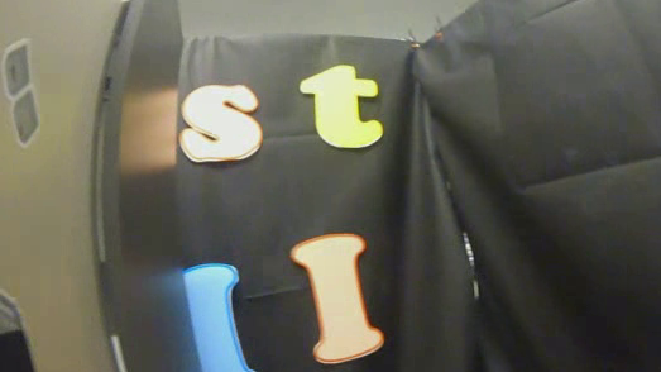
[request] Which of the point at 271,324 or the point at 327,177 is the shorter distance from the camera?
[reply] The point at 271,324.
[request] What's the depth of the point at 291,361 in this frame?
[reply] Approx. 75.1cm.
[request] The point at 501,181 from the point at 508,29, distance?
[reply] Approx. 37.5cm.
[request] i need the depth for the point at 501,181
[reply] Approx. 74.5cm.
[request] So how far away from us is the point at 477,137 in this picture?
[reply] Approx. 82.2cm.
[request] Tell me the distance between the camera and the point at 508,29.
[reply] Approx. 73.6cm.
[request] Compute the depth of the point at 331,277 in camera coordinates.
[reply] Approx. 84.7cm.
